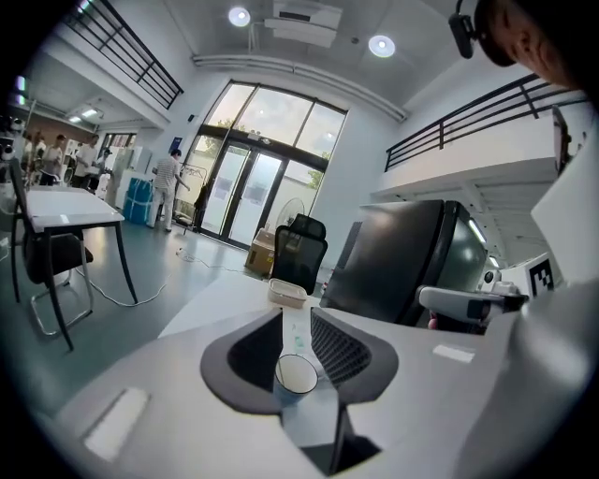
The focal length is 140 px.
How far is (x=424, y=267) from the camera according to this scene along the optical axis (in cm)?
22.9

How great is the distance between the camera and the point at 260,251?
2429mm

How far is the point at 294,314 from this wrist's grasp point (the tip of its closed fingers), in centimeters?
43.1

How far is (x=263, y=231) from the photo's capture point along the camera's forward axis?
2.849 metres

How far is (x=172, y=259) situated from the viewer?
1.618 meters

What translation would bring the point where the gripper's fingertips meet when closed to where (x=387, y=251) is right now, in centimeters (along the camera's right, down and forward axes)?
(23.0, -2.0, 23.4)

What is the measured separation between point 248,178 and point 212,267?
84.00 inches

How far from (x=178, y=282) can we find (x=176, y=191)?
290.1 cm

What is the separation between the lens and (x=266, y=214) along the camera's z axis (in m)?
3.161

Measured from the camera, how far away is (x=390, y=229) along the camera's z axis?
1.155ft

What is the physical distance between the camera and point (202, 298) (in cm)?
36.7

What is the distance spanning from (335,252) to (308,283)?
203.4 cm

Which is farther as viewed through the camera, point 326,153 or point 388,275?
point 326,153

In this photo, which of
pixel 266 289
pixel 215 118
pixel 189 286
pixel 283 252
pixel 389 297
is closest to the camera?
pixel 389 297

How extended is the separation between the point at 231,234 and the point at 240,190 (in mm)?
1054

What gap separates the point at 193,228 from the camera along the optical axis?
2.996m

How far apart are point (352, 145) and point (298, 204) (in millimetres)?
1897

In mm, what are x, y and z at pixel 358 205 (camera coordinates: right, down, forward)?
(1356, -753, 2982)

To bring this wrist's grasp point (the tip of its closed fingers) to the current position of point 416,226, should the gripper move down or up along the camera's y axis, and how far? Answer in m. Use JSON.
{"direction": "up", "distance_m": 0.081}

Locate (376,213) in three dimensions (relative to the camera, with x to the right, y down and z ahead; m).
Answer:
(0.259, -0.083, 0.430)

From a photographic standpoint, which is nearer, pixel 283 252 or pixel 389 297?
pixel 389 297

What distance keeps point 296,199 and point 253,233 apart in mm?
1259

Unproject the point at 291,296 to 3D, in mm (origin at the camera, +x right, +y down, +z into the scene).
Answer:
(-27, 224, 527)

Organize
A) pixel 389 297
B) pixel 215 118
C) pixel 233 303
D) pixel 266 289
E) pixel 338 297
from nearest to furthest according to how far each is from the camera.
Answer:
pixel 389 297
pixel 233 303
pixel 338 297
pixel 266 289
pixel 215 118

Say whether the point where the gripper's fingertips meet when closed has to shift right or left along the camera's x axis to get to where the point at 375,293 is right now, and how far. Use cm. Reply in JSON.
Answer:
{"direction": "right", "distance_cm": 19.7}

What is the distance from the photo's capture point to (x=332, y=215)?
2.993 metres

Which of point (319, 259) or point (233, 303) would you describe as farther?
point (319, 259)
